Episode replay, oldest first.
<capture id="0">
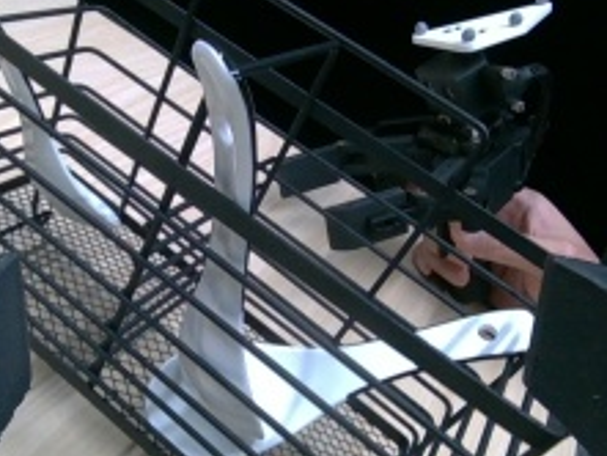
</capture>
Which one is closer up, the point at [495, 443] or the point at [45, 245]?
the point at [45, 245]
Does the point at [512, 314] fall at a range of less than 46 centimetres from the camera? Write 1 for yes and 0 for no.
1
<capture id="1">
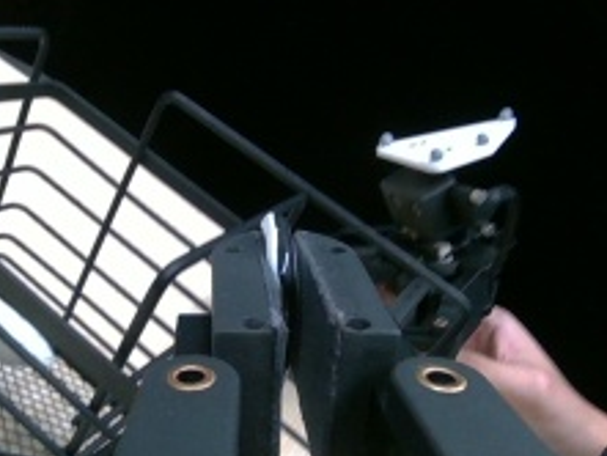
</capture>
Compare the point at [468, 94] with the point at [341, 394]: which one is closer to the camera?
the point at [341, 394]
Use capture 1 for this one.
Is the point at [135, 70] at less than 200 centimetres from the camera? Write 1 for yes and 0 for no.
1
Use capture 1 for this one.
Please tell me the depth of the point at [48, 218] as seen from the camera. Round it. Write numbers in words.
thirty-five centimetres
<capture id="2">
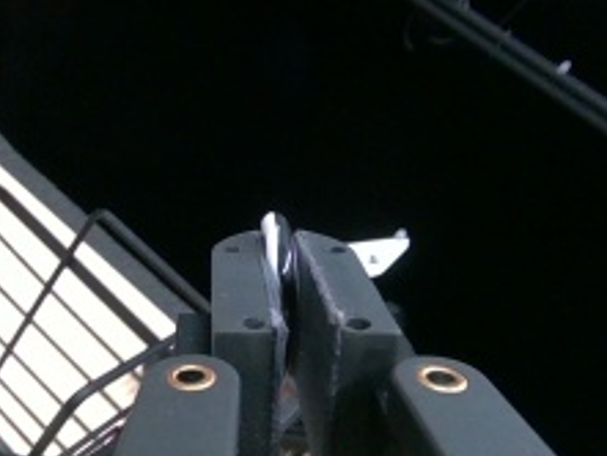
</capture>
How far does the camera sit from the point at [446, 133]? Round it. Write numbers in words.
one hundred thirteen centimetres
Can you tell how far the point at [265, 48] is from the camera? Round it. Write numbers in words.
one hundred twenty-one centimetres
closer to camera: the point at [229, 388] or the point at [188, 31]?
the point at [229, 388]
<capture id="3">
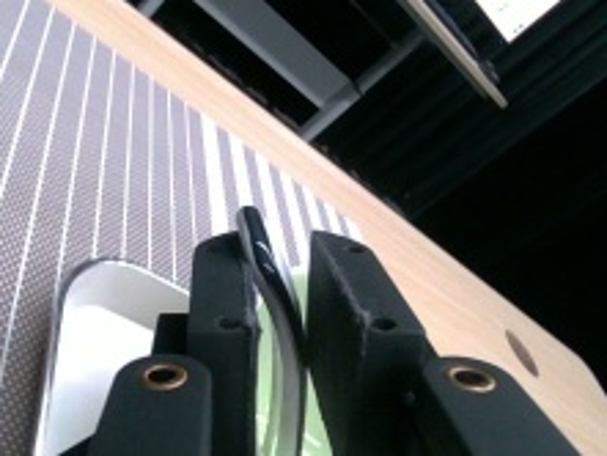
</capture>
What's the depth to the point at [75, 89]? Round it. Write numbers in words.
twenty-seven centimetres
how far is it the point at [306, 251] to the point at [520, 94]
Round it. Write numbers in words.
two hundred forty-nine centimetres
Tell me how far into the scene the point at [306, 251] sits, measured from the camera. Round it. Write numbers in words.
thirty-six centimetres
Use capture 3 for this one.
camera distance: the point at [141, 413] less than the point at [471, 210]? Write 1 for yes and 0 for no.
1
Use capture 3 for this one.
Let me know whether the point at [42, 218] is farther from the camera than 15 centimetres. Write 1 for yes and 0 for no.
1
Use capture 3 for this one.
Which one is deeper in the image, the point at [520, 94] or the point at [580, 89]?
the point at [520, 94]
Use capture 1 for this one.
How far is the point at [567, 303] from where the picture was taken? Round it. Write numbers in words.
one hundred fifteen centimetres
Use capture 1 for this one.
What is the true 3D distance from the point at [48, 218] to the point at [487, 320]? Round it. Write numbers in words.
twenty-six centimetres
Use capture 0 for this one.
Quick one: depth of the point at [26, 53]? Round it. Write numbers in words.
fifteen centimetres
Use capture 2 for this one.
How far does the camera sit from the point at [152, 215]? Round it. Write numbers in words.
one hundred thirty-five centimetres
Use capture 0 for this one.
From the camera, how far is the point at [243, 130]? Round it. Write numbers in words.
thirteen centimetres
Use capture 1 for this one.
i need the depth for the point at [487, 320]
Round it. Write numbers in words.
thirty-three centimetres
